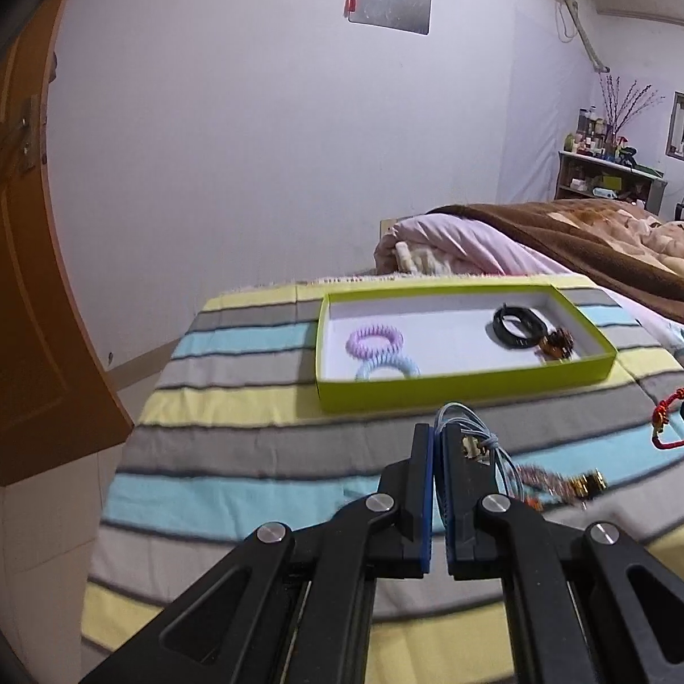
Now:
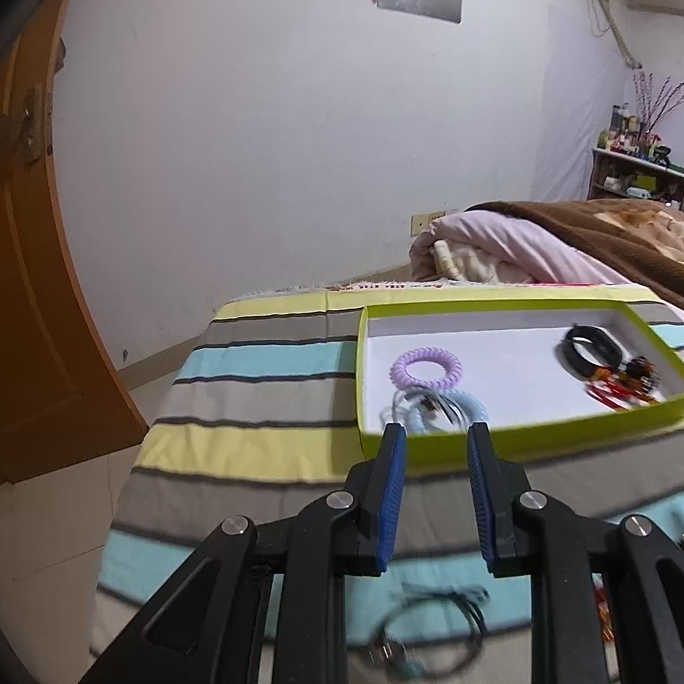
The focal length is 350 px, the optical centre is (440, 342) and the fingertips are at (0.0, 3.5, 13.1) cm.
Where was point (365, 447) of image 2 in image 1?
[321, 396]
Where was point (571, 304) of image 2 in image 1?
[504, 288]
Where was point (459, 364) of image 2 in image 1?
[402, 337]
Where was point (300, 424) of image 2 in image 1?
[272, 384]
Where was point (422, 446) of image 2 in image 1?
[364, 392]
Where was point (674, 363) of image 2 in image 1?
[594, 336]
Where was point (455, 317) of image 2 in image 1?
[402, 301]
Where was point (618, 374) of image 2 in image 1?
[541, 345]
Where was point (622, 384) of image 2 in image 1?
[545, 353]
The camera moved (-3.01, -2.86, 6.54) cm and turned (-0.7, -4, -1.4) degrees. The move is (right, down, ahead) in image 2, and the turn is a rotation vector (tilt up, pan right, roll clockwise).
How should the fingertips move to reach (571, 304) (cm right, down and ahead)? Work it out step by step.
Same point in image 1: (504, 288)
Lens distortion: too large to triangulate
Depth by eye ≈ 34.9 cm
Right of the camera ≈ 13.8 cm
Down from the camera ≈ -4.0 cm
From the fingertips = (right, down, depth) - fingertips = (13.8, -4.0, 34.9) - (0.0, 3.5, 13.1) = (13.8, -7.5, 21.8) cm
Between the fingers? no
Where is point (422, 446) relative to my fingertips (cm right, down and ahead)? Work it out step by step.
Same point in image 1: (364, 392)
Lens distortion: small
Without the rotation = (364, 392) rotated by (0.7, 4, 1.4) degrees = (388, 385)
Parallax in y = 385 - 446 = -61 px
Pixels from centre = 385 - 342 = 43 px
Depth = (focal length * move down - pixels from centre * move ahead) / parallax = (350 * (-2.86) - 43 * 6.54) / (-61) = (-1001 - 281.22) / (-61) = -1282.22 / (-61) = 21.0 cm
Right of the camera ≈ -1.1 cm
Down from the camera ≈ 6.5 cm
From the fingertips = (right, down, depth) - fingertips = (-1.1, 6.5, 21.0) - (0.0, 3.5, 13.1) = (-1.1, 3.0, 7.9) cm
Between the fingers? no
